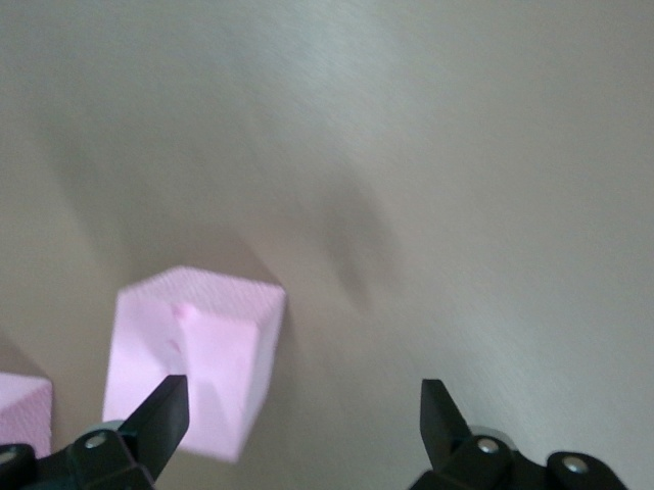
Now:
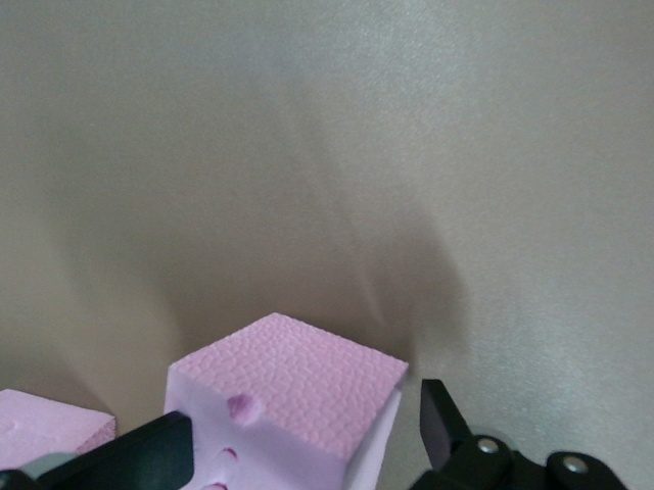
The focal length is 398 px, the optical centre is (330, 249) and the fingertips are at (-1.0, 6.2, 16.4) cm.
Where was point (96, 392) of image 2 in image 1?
[29, 356]
